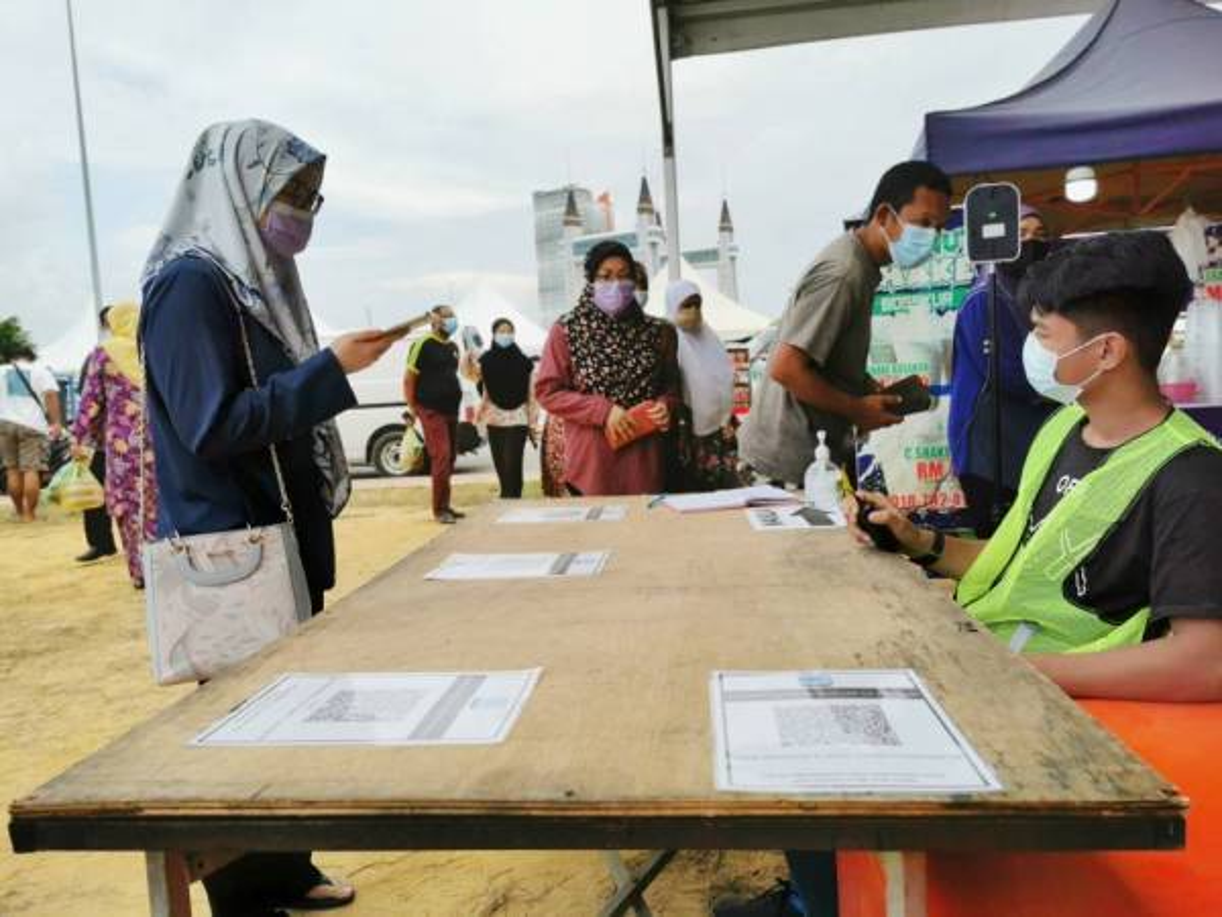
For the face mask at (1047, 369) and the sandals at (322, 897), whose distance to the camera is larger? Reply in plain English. Farther: the sandals
